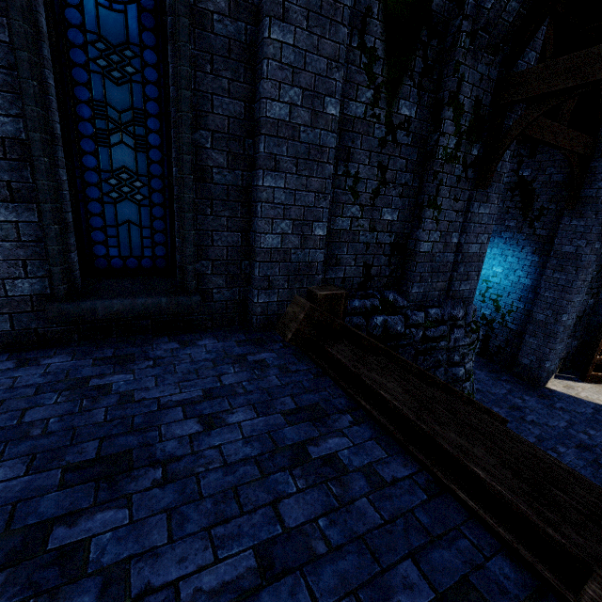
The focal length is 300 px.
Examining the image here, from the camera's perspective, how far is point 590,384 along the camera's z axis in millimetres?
9852

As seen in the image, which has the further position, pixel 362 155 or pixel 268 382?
pixel 362 155

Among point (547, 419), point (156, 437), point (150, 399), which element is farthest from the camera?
point (547, 419)

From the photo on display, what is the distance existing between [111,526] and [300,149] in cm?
387

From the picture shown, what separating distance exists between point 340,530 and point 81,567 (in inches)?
50.4

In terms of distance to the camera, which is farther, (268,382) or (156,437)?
(268,382)

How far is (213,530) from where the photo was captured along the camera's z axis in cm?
163

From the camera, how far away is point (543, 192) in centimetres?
911

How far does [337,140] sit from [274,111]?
1.12 metres

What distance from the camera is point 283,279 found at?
416 cm

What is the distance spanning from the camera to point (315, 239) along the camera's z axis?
420 centimetres

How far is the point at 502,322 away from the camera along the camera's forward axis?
1038 centimetres

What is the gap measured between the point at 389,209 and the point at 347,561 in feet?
15.2

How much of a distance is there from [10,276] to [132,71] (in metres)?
2.55

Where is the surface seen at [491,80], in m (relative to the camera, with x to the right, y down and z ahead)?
(3.02, -3.50, 4.77)

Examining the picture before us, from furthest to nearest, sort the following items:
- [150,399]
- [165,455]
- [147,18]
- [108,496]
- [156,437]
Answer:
1. [147,18]
2. [150,399]
3. [156,437]
4. [165,455]
5. [108,496]

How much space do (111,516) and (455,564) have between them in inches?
73.1

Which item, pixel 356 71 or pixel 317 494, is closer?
pixel 317 494

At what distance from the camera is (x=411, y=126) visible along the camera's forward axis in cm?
470

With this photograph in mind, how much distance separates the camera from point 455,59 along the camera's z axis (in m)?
4.40

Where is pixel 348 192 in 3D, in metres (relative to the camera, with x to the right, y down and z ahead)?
(0.72, -1.64, 4.54)

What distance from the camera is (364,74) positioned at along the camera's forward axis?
411 centimetres

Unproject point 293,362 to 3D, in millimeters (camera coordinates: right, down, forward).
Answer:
(-81, 708, 3459)
